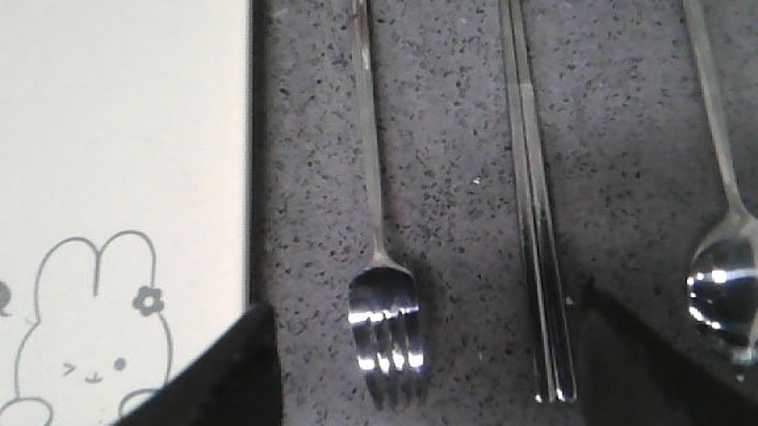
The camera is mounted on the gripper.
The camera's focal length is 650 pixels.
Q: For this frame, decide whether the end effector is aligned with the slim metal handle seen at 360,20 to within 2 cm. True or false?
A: false
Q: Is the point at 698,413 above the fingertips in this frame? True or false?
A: false
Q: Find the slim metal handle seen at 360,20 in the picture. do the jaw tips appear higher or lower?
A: lower
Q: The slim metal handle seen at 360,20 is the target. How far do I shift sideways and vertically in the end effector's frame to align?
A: 2.7 cm left, 3.5 cm up
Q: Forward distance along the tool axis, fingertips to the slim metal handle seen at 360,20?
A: 17.3 cm
